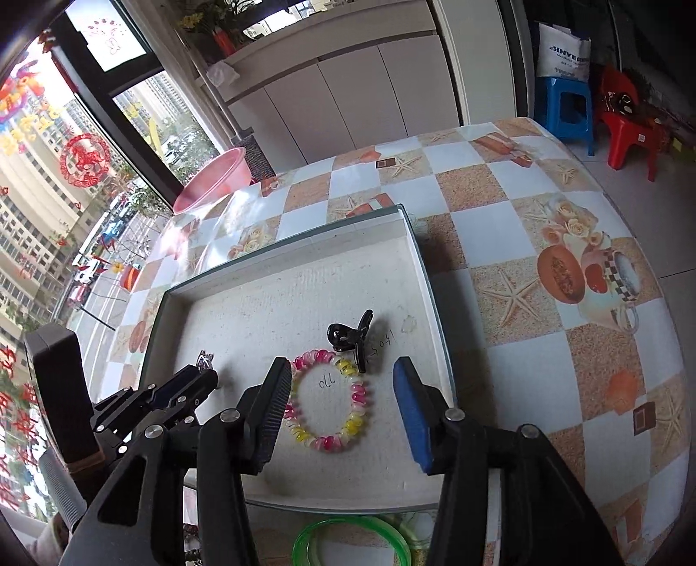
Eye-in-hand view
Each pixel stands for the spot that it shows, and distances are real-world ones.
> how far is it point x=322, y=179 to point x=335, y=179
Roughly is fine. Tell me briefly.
Straight-line distance, point x=322, y=179 to point x=335, y=179: 2 cm.
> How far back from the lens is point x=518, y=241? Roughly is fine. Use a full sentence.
The z-distance from the camera to point x=518, y=241 is 18 cm.
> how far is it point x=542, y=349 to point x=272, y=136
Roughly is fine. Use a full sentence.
Between point x=542, y=349 and point x=272, y=136, the distance is 147 cm.
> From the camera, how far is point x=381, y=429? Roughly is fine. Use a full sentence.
The range from the camera to point x=381, y=429 is 15 cm.
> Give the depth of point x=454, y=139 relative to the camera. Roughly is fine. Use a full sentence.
In this image, the depth of point x=454, y=139 is roughly 29 cm.
